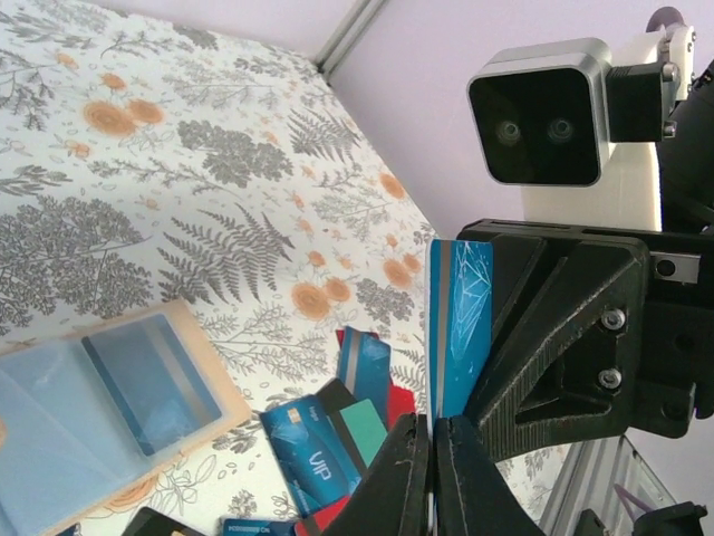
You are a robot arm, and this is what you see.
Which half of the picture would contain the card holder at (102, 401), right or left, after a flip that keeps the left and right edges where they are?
Left.
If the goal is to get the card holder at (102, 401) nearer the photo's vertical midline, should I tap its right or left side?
Left.
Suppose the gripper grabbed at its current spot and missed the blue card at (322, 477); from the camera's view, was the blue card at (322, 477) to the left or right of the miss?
Left.
